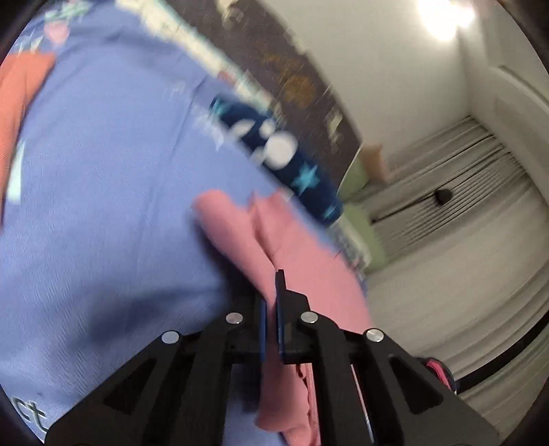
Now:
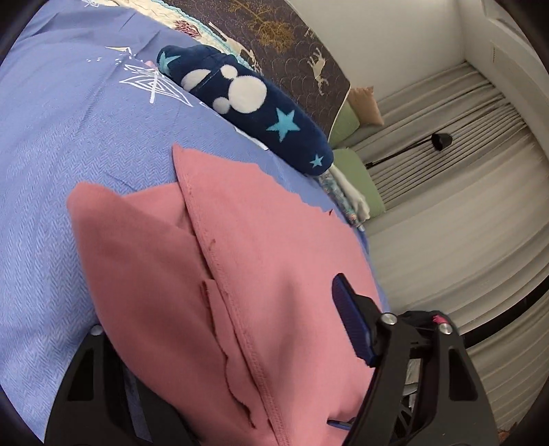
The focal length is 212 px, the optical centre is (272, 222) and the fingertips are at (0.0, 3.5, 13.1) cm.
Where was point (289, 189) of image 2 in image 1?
[308, 231]
